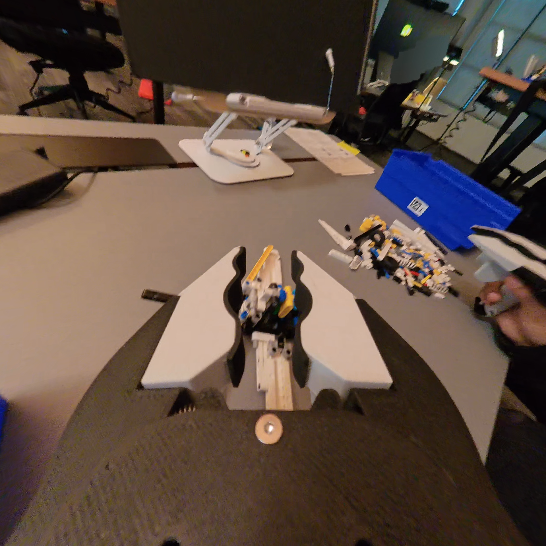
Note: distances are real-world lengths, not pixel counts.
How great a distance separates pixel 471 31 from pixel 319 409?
8112 millimetres

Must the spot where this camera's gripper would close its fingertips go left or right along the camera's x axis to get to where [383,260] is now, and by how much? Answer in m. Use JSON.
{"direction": "right", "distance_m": 0.197}

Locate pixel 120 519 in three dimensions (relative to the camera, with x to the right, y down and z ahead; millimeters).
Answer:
(-26, 42, 39)

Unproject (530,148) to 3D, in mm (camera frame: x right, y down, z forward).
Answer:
(5257, -2537, 4671)

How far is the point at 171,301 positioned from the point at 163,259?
0.214m

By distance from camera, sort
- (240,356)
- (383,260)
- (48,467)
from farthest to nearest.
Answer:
(383,260) → (48,467) → (240,356)

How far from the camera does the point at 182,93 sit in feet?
0.961

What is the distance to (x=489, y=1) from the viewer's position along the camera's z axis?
4425mm

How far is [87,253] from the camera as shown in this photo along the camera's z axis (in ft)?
0.841

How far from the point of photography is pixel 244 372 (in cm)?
22.5

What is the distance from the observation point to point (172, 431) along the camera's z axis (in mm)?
50

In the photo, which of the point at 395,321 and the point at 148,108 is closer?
the point at 395,321

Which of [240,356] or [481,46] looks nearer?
[240,356]

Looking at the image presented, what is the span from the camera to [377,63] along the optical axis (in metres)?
2.910

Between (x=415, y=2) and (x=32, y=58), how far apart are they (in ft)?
20.552

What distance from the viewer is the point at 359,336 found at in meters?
0.077

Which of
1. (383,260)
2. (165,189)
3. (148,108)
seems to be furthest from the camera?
(148,108)

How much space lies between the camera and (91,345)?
0.658 feet

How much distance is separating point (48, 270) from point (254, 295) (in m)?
0.210

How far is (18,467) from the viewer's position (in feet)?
0.477

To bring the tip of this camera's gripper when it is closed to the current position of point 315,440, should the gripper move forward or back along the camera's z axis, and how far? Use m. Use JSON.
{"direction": "back", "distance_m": 0.104}

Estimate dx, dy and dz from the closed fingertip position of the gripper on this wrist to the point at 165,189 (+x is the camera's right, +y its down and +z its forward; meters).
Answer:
(-0.174, -0.120, 0.218)

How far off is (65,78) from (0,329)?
305.2 cm

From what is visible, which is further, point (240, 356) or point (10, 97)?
point (10, 97)

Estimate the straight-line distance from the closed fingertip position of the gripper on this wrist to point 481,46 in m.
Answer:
7.917

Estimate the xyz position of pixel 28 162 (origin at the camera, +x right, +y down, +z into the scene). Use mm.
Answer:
(-294, -133, 275)

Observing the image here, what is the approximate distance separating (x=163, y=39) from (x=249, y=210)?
8.94 inches
